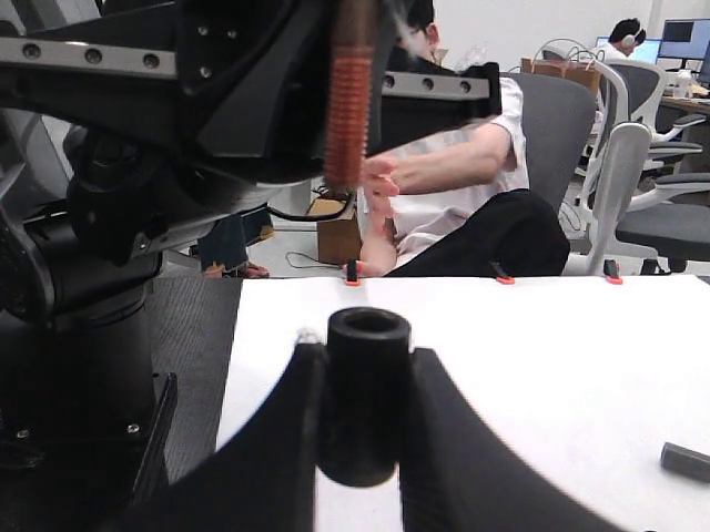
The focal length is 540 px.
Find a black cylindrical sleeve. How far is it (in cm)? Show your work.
Position in the image: (363, 399)
Opposite edges: (355, 486), (374, 309)
Size in the image = sqrt((374 - 355)^2 + (486 - 309)^2) = 178 px
Physical size: about 3.5 cm
Distance = focal length * physical size / size in the image = 540 * 3.5 / 178 = 10.6 cm
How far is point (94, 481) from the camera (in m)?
0.339
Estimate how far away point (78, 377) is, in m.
0.349
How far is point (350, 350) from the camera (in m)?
0.103
